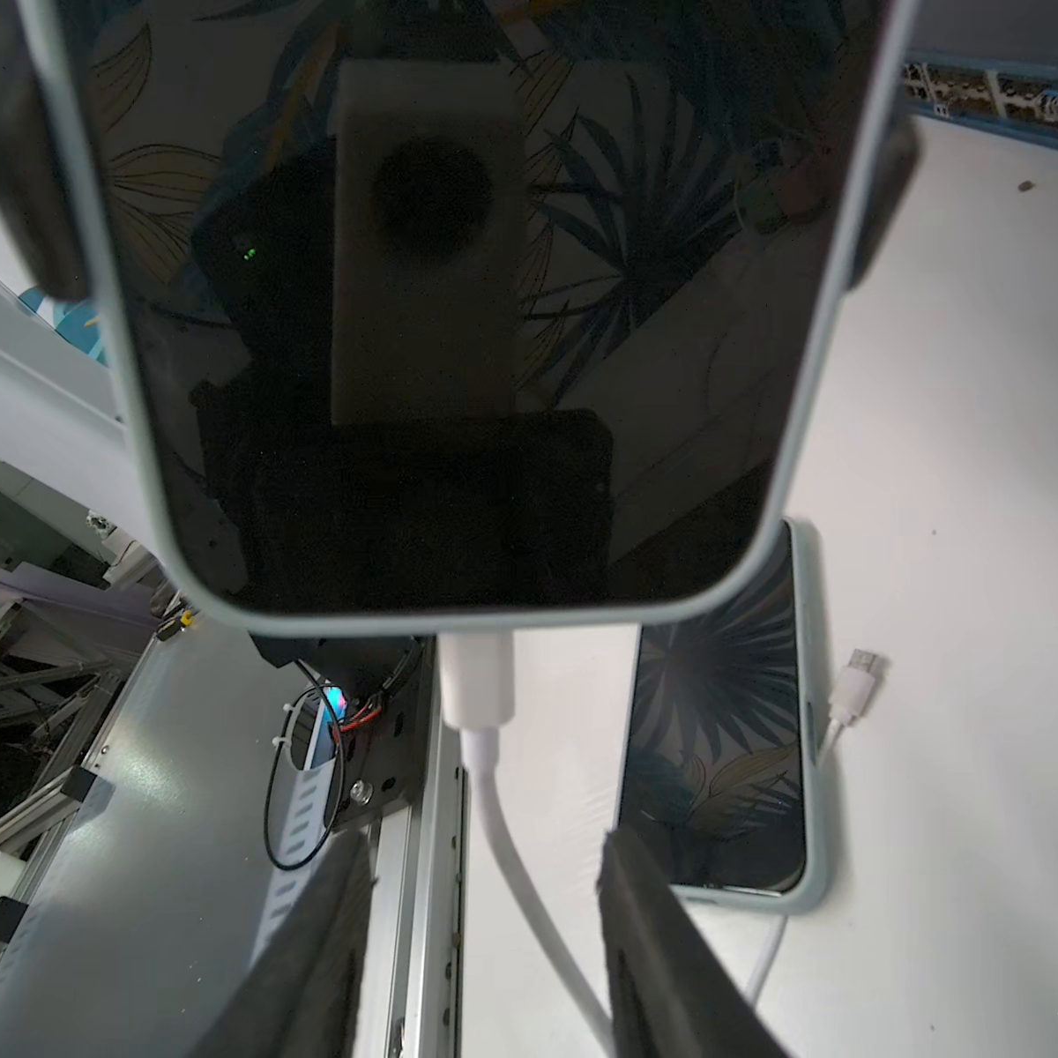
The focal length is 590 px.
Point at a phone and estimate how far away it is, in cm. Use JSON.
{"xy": [721, 799], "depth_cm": 21.1}
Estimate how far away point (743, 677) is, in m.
0.23
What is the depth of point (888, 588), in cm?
22.7
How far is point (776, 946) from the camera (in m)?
0.18
